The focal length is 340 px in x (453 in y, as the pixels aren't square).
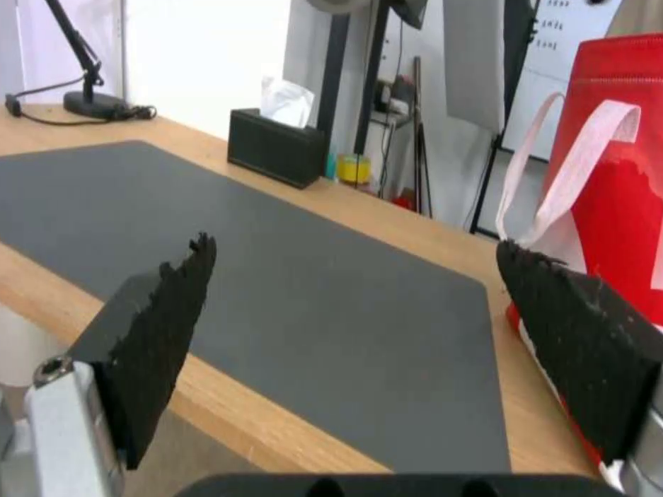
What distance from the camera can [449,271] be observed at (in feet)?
2.032

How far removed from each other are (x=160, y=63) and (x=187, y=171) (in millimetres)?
478

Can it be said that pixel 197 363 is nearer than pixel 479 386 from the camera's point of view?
Yes

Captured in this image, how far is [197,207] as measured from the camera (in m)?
0.583

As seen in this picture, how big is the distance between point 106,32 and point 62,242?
827 millimetres

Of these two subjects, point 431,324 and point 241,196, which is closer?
point 431,324

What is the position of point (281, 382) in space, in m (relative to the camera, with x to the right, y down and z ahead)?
(-0.049, 0.098, 0.331)

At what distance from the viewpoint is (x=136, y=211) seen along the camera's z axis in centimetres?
52.7

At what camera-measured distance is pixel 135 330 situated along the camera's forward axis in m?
0.076

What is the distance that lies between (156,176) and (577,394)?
0.693 metres

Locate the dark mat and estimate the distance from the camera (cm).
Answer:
[300,293], 45.5 cm

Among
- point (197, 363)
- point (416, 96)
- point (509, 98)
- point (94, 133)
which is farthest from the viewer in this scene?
point (416, 96)

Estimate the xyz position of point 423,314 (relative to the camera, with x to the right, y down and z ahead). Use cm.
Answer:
(13.0, 7.1, 48.4)

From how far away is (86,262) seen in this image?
40.5 cm

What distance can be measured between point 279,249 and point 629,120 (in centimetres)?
42.0

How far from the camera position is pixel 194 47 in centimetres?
96.2

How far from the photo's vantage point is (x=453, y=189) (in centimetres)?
313.0

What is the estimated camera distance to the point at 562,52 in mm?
2281
